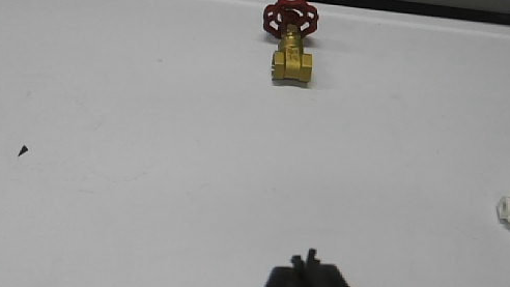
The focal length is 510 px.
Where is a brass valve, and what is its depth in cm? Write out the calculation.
Pixel: (290, 19)
Edge pixels: (291, 0), (291, 78)
Apparent size = 78 - 0 = 78 px
Actual size ~ 7.2 cm
Depth = focal length * actual size / apparent size = 510 * 7.2 / 78 = 47.1 cm
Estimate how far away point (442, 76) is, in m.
0.51
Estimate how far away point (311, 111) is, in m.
0.45
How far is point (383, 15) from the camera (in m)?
0.55
